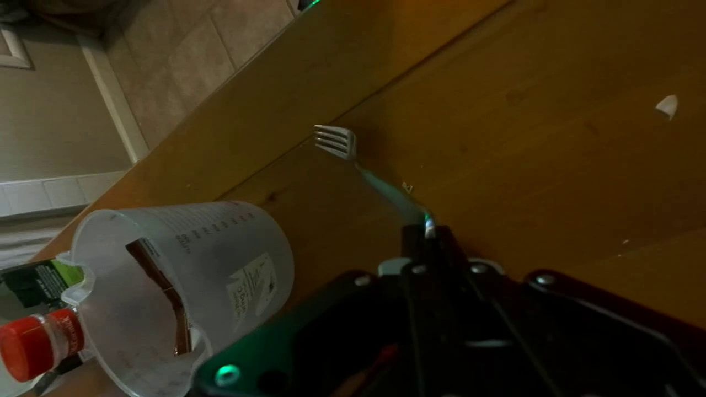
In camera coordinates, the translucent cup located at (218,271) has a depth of 262 millimeters.
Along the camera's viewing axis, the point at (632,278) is 233 millimeters out.
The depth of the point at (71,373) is 449 millimeters.
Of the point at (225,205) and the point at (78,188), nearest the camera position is the point at (225,205).
